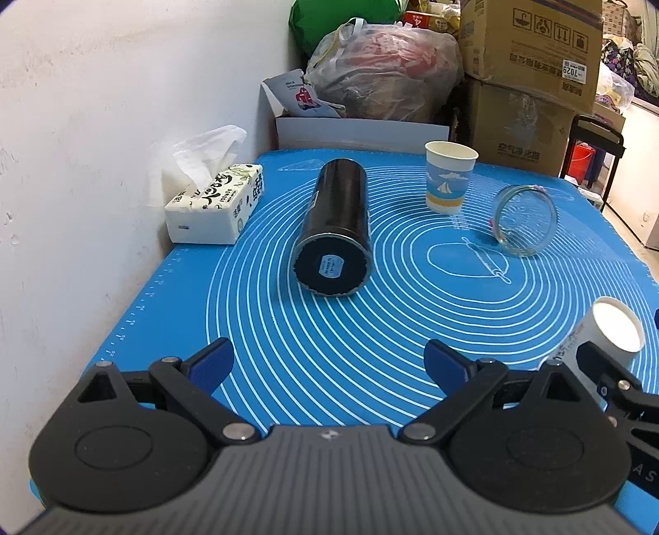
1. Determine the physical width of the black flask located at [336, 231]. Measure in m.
about 0.061 m
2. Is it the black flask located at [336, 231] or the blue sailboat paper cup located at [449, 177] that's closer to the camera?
the black flask
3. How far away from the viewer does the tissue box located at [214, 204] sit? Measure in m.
about 0.315 m
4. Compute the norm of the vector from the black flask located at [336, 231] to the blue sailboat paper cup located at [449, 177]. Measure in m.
about 0.201 m
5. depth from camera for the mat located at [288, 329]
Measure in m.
about 0.249 m
